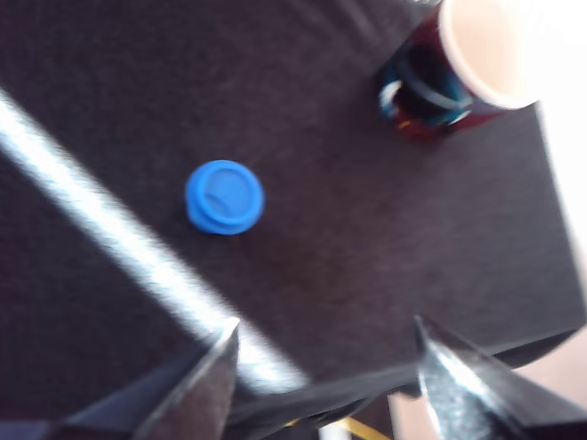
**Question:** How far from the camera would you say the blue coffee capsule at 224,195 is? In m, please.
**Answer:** Its depth is about 0.243 meters.

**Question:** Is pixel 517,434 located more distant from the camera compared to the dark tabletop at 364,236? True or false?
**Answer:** False

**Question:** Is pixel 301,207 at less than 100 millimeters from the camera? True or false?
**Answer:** False

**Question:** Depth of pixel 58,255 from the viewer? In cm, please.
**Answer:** 22.5 centimeters or so.

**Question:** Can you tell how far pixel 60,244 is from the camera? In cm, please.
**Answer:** I'd estimate 22.6 centimeters.

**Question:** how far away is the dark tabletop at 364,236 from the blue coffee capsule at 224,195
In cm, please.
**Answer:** About 10.4 centimeters apart.

